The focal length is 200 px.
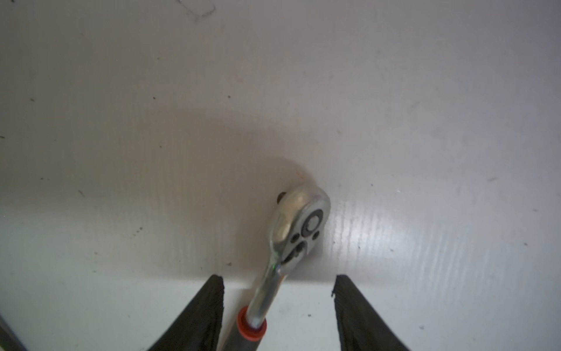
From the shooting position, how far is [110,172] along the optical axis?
10.5cm

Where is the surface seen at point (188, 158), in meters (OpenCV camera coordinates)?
(-0.048, -0.009, 0.103)

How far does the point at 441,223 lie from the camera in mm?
106

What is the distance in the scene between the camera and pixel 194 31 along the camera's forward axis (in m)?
0.092

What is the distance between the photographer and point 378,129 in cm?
9.7

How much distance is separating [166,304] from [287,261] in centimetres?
8.7

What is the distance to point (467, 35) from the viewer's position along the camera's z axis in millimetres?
89

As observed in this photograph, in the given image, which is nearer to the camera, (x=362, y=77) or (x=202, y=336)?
(x=202, y=336)

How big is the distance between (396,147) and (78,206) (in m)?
0.174

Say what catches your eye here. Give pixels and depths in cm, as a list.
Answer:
- ratchet (300,224): 8.6 cm

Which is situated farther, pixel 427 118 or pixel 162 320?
pixel 162 320

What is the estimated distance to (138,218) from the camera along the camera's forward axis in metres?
0.110

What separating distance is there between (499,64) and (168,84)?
0.157 meters

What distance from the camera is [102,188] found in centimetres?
10.7

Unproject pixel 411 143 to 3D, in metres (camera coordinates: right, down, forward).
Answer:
(0.066, -0.015, 0.098)

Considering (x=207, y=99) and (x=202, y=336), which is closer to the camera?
(x=202, y=336)

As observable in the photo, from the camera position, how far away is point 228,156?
10.2cm

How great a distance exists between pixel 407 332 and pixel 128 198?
0.594 feet
